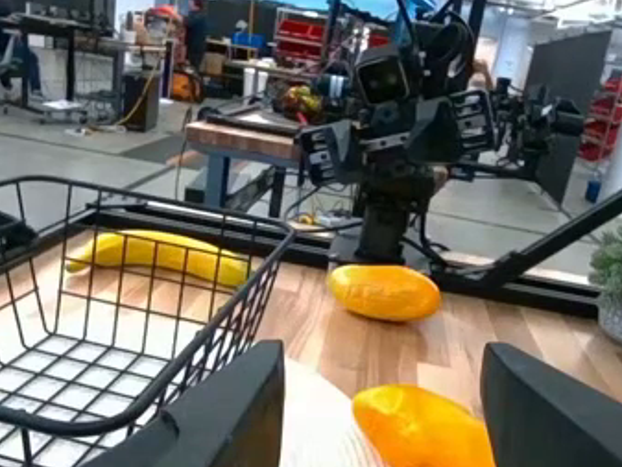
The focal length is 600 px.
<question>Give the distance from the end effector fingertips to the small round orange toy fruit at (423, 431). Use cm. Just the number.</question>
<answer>28.2</answer>
